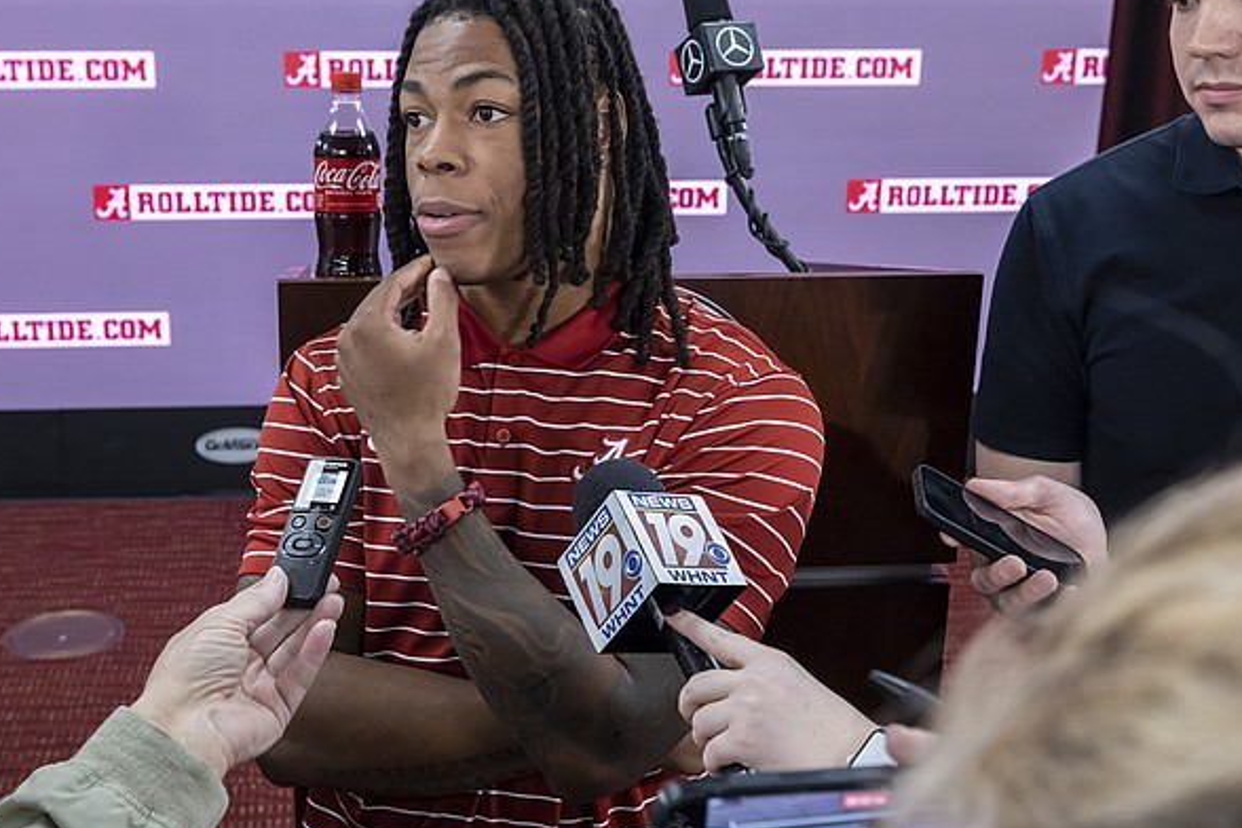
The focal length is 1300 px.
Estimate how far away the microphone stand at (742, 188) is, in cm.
147.1
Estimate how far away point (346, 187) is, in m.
1.733
